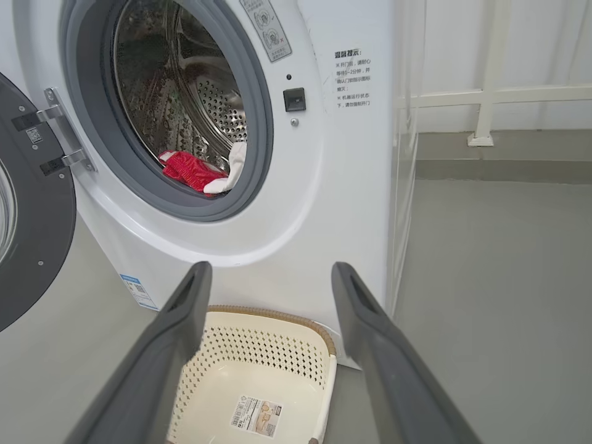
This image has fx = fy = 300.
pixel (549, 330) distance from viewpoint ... 593 mm
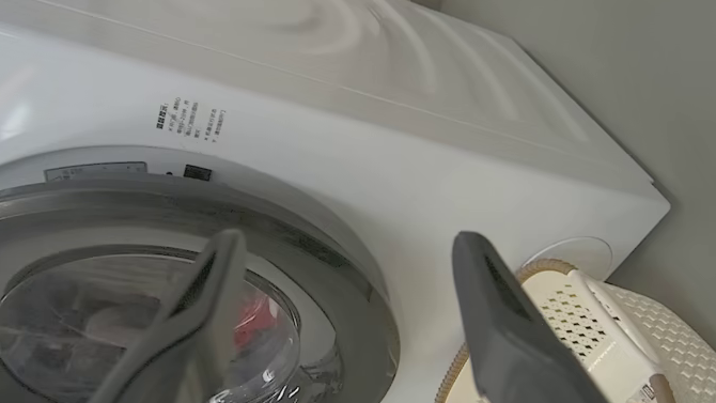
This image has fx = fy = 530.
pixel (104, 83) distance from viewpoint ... 367 mm
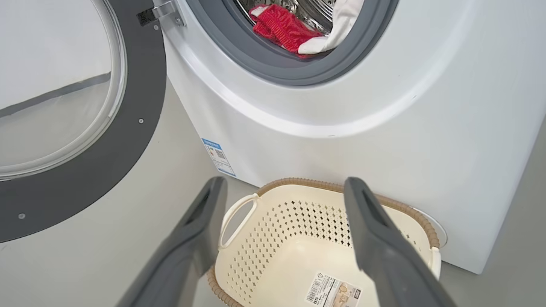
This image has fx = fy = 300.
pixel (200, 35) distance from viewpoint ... 510 mm
